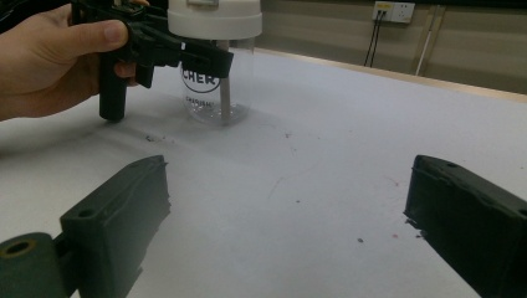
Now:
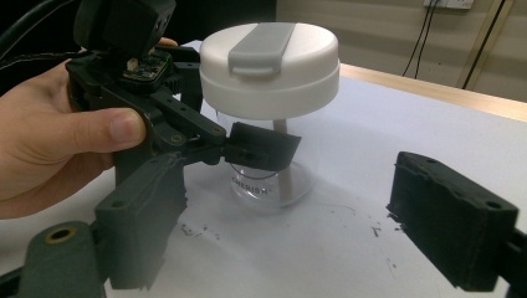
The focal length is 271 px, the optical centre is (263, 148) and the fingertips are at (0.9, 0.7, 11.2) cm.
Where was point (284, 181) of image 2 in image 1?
[224, 96]
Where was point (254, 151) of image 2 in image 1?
[201, 56]
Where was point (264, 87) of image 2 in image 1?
[208, 14]
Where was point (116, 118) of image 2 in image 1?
[108, 25]
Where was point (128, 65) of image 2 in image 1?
[115, 2]
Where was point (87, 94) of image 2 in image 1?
[86, 15]
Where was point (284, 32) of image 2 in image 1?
out of view
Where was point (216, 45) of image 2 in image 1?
out of view
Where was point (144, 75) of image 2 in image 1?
[126, 9]
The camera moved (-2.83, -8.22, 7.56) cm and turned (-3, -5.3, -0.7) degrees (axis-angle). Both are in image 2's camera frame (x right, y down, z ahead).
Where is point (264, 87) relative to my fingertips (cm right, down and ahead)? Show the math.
Same point in image 1: (208, 14)
Lens distortion: small
Without the rotation = (208, 14) rotated by (3, 5.3, 0.7) degrees = (234, -3)
Disparity in y = -3 - 87 = -90 px
Pixels from centre = -3 - 148 = -151 px
Depth = (focal length * move down - pixels from centre * move ahead) / disparity = (271 * (-8.22) - (-151) * 7.56) / (-90) = (-2227.62 - (-1141.56)) / (-90) = -1086.06 / (-90) = 12.1 cm
Right of the camera = (x - centre x) * depth / focal length = (264 - 263) * 12.1 / 271 = 0.0 cm
Down from the camera = (y - centre y) * depth / focal length = (87 - 148) * 12.1 / 271 = -2.7 cm
Offset = (right, down, depth) - fingertips = (0.0, -2.7, 12.1) - (0.9, 0.7, 11.2) = (-0.9, -3.4, 0.9) cm
Between the fingers? no
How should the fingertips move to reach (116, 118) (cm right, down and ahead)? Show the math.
Same point in image 1: (108, 25)
Lens distortion: small
Without the rotation = (108, 25) rotated by (3, 5.3, 0.7) degrees = (138, 12)
Disparity in y = 12 - 118 = -106 px
Pixels from centre = 12 - 148 = -136 px
Depth = (focal length * move down - pixels from centre * move ahead) / disparity = (271 * (-8.22) - (-136) * 7.56) / (-106) = (-2227.62 - (-1028.16)) / (-106) = -1199.46 / (-106) = 11.3 cm
Right of the camera = (x - centre x) * depth / focal length = (116 - 263) * 11.3 / 271 = -6.1 cm
Down from the camera = (y - centre y) * depth / focal length = (118 - 148) * 11.3 / 271 = -1.3 cm
Offset = (right, down, depth) - fingertips = (-6.1, -1.3, 11.3) - (0.9, 0.7, 11.2) = (-7.0, -2.0, 0.1) cm
Between the fingers? no
